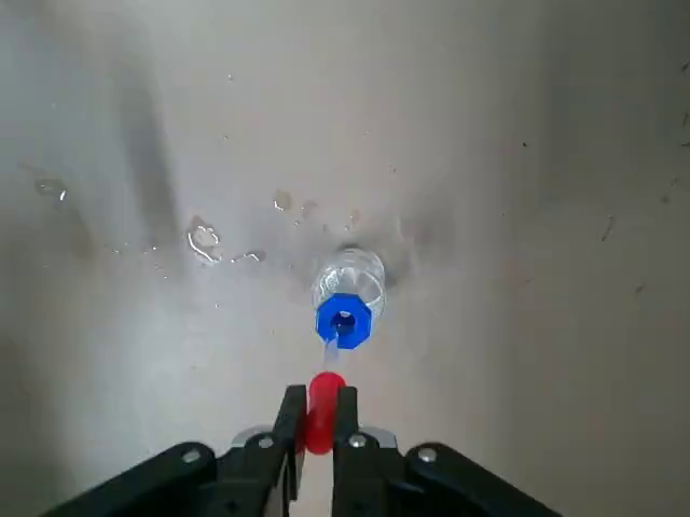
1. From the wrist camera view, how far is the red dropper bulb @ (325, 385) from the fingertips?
~0.3 inches.
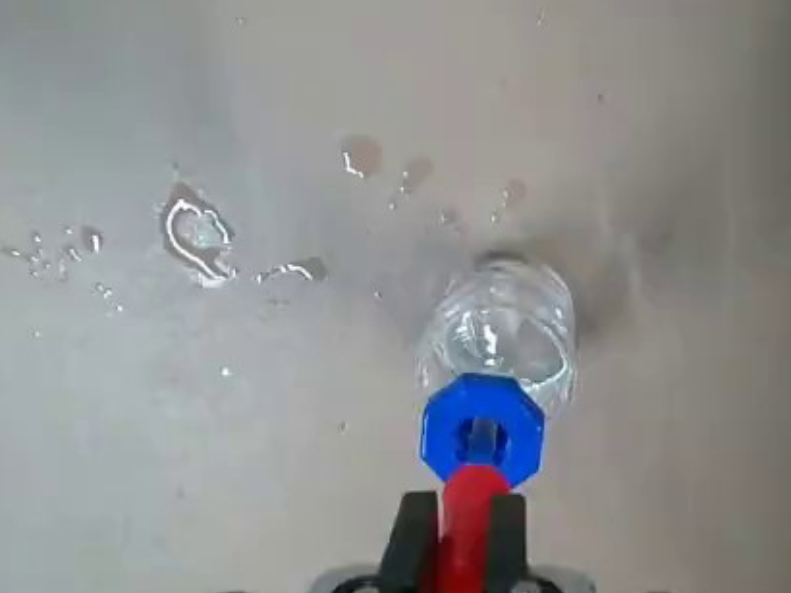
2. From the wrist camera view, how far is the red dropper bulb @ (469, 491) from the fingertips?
~0.3 inches.
